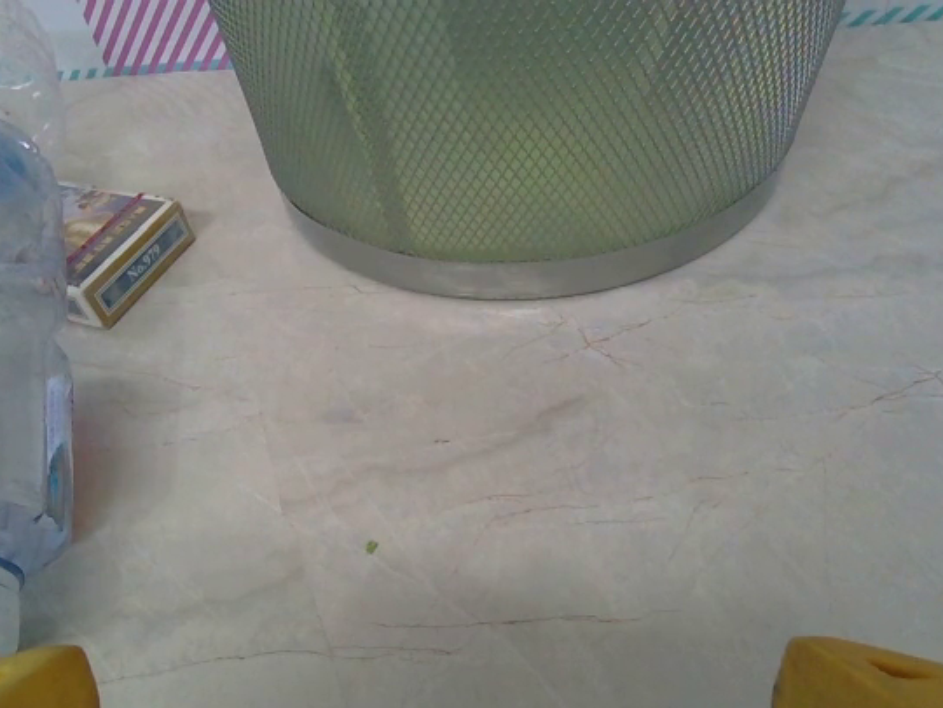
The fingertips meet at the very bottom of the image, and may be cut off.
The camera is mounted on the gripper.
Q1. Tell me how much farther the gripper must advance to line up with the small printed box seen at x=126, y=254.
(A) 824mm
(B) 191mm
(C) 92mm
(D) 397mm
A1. (B)

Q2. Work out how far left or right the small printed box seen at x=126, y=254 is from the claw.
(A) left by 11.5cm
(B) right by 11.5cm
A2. (A)

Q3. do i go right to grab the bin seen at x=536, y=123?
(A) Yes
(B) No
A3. (A)

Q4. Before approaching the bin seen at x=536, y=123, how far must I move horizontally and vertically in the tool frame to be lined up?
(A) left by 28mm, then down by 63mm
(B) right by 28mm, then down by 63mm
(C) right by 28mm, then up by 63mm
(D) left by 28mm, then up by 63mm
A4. (C)

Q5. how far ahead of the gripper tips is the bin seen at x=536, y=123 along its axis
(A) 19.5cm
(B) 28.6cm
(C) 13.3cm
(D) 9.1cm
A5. (C)

